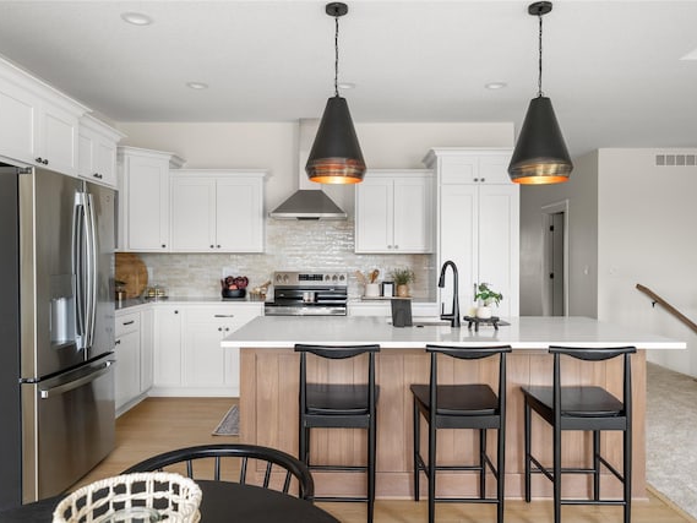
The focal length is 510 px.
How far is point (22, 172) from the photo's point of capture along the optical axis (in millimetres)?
2634

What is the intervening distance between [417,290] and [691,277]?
4.06 meters

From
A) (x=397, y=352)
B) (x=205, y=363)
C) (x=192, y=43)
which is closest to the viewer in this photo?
(x=397, y=352)

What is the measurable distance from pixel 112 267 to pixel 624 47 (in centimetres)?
384

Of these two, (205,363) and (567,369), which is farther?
(205,363)

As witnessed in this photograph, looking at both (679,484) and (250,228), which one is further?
(250,228)

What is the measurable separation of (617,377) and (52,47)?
427 centimetres

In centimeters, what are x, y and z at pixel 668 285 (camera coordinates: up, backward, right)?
(-33, -687, 432)

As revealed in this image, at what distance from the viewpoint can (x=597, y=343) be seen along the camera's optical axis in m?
2.59

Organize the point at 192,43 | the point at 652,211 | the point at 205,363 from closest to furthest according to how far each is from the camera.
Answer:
1. the point at 192,43
2. the point at 205,363
3. the point at 652,211

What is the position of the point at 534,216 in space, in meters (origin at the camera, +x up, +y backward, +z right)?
(0.82, -9.22, 3.38)

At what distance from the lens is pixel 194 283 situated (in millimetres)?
5646

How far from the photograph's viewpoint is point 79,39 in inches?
134

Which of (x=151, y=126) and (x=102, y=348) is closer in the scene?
(x=102, y=348)

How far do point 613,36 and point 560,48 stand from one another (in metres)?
0.33

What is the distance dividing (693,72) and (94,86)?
193 inches

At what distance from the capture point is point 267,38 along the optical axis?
3.39m

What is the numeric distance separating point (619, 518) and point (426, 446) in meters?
1.07

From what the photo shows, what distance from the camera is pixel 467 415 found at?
2451 millimetres

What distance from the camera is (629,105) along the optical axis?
4833 mm

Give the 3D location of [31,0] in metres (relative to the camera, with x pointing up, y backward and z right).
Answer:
(1.50, -2.91, -1.83)

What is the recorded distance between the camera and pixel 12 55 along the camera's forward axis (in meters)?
3.69

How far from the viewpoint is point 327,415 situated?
8.14ft
